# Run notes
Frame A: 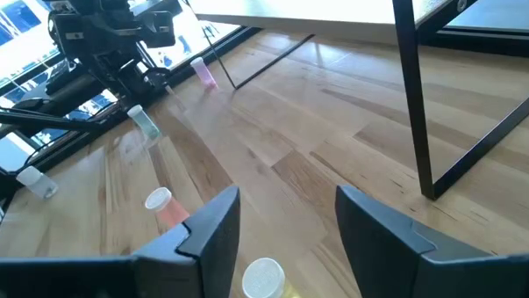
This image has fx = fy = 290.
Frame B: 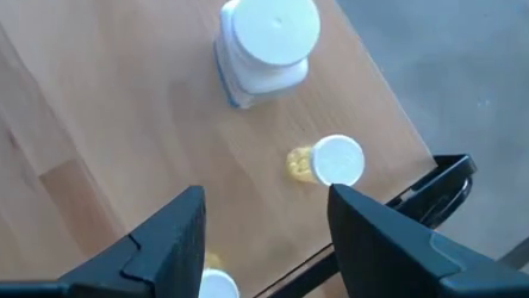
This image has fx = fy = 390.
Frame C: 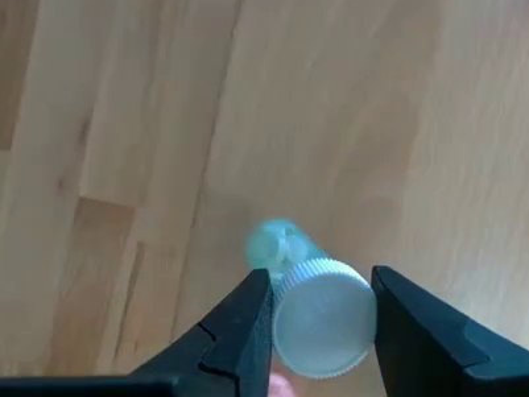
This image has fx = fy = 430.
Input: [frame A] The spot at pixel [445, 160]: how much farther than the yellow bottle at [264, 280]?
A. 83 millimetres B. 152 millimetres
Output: A. 83 millimetres
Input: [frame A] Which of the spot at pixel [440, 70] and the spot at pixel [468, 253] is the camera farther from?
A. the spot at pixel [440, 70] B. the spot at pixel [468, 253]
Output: A. the spot at pixel [440, 70]
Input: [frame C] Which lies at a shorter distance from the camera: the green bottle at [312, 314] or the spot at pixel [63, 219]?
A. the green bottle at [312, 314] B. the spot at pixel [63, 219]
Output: A. the green bottle at [312, 314]
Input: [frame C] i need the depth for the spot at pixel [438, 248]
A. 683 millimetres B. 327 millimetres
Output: B. 327 millimetres
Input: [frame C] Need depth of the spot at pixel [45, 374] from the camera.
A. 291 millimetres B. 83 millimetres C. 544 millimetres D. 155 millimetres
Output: A. 291 millimetres
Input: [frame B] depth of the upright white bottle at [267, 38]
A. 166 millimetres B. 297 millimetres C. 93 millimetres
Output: A. 166 millimetres
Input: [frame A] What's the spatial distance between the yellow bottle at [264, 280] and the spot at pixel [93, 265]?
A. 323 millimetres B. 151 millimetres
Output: B. 151 millimetres
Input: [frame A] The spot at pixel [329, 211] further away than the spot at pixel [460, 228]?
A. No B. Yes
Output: B. Yes
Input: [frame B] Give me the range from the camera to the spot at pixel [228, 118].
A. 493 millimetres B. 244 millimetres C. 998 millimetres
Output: B. 244 millimetres
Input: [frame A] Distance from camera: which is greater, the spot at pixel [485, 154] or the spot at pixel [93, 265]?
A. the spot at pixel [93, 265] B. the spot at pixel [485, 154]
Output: B. the spot at pixel [485, 154]
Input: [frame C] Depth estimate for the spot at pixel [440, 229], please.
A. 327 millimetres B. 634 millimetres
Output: A. 327 millimetres
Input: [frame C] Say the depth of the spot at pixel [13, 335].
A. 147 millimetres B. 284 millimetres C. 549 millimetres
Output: B. 284 millimetres
